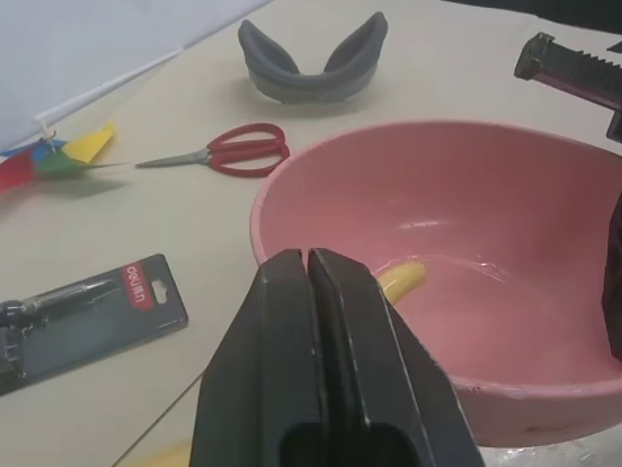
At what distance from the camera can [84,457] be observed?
26.6 cm

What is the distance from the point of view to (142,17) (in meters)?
0.63

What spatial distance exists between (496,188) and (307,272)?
157 mm

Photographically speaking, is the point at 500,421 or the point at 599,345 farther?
the point at 599,345

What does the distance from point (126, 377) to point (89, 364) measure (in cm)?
2.7

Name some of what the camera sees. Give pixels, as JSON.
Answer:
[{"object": "yellow spout", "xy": [402, 281]}]

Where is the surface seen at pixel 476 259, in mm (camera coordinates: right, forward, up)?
(71, 228, -11)

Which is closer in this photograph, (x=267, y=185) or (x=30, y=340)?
(x=267, y=185)

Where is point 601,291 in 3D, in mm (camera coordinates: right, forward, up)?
(101, 188, -21)

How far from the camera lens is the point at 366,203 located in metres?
0.23

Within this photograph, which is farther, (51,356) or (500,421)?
(51,356)

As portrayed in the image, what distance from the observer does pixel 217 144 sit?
47.3cm

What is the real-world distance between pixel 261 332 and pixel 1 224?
43.1 cm

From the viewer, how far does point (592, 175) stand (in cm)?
20.1

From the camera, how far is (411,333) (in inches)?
2.81

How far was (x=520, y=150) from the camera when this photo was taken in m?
0.22

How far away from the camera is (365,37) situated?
0.51 m

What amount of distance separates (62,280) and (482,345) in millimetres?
300
